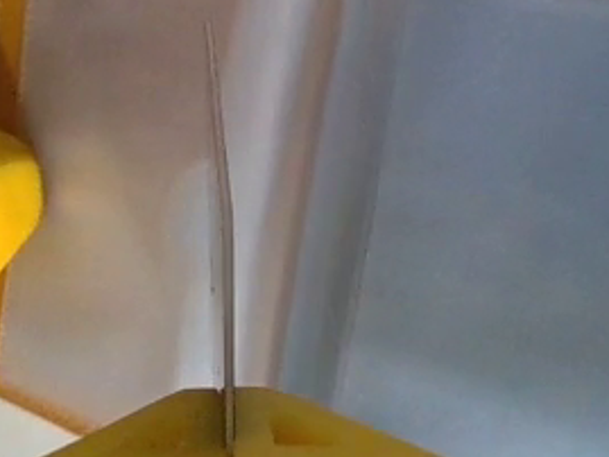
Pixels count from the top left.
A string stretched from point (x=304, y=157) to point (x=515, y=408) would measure 0.051 m.
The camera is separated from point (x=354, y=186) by 0.148 m.
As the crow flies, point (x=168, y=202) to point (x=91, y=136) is 0.022 m.
